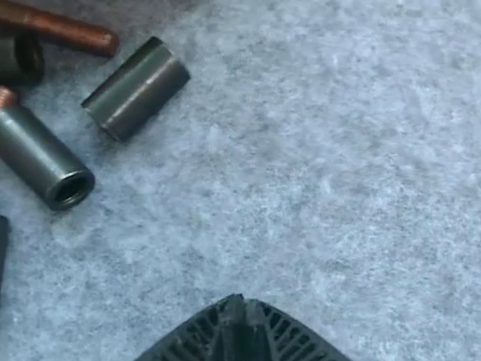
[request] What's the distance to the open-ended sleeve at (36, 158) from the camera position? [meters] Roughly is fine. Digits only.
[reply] 0.14
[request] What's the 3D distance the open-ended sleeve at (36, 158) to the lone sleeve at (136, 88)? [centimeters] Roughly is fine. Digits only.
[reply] 4
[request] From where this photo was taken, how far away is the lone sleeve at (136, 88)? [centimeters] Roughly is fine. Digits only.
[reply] 14
